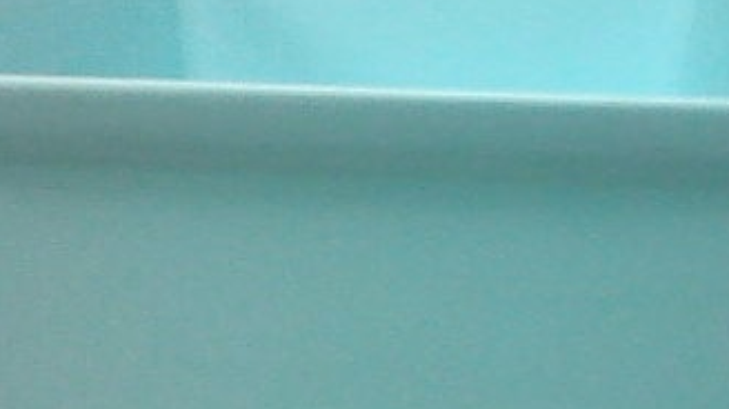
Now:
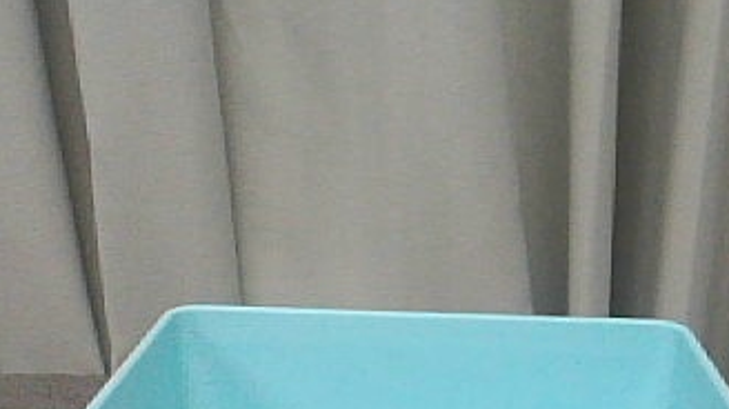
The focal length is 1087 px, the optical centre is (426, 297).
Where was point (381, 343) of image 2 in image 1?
out of view
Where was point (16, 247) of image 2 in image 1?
out of view
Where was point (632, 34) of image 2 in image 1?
out of view
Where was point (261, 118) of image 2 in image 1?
out of view
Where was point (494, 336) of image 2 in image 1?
out of view
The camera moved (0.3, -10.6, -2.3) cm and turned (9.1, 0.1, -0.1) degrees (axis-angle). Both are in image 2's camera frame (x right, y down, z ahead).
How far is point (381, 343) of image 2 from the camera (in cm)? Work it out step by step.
Same point in image 1: out of view, so can't triangulate
Depth by eye ≈ 50.6 cm
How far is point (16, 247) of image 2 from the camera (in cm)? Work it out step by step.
Same point in image 1: out of view, so can't triangulate
Depth by eye ≈ 66.0 cm
